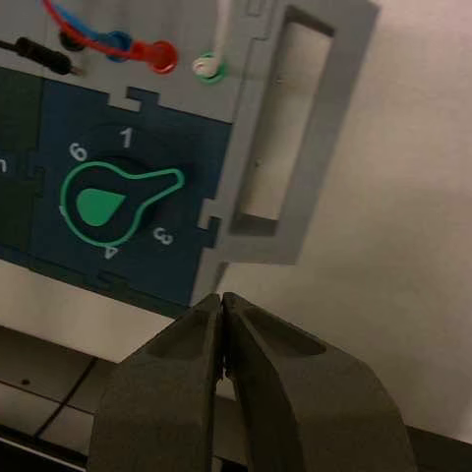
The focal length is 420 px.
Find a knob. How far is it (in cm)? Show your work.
Pixel: (103, 206)
Edges: (116, 245), (124, 170)
Span in the image = sqrt((124 - 116)^2 + (245 - 170)^2) = 75 px
Actual span ≈ 3.7 cm
Distance from the camera = focal length * actual span / span in the image = 420 * 3.7 / 75 = 20.7 cm
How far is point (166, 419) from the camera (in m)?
0.070
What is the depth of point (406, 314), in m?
0.288
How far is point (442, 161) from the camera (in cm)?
25.4
